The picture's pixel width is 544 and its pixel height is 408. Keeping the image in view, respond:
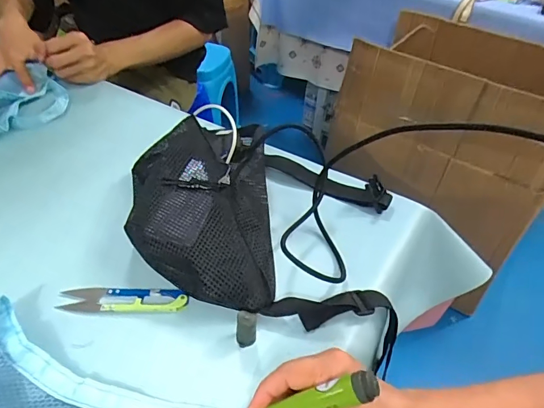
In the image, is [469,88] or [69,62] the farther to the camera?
[469,88]

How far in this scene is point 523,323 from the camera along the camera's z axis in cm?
138.1

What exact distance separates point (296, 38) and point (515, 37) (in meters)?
0.719

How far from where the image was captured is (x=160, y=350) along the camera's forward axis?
0.370 m

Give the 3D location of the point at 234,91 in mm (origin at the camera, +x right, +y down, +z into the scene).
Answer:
(-136, -410, 1553)

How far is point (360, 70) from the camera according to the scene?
1.088 m

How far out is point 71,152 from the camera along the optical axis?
575 mm

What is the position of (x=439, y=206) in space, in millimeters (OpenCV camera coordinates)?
(437, 7, 1108)

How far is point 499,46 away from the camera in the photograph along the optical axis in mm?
1208

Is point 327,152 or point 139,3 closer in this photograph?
point 139,3

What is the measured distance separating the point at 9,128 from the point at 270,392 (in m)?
0.521

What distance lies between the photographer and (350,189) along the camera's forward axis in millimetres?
538

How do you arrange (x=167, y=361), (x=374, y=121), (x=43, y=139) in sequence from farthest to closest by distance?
(x=374, y=121)
(x=43, y=139)
(x=167, y=361)

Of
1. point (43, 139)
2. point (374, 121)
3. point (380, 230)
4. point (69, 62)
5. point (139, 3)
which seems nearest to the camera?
point (380, 230)

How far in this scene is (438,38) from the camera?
1.215m

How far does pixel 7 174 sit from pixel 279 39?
4.127 ft

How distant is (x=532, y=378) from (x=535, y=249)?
5.443 feet

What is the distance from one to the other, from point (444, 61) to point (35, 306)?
1.256 metres

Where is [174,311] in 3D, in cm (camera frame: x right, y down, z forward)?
(-9.1, 9.9, 39.5)

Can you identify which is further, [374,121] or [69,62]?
[374,121]

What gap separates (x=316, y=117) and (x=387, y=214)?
131.3 centimetres

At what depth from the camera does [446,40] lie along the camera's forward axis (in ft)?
3.996

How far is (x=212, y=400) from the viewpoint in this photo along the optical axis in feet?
1.113
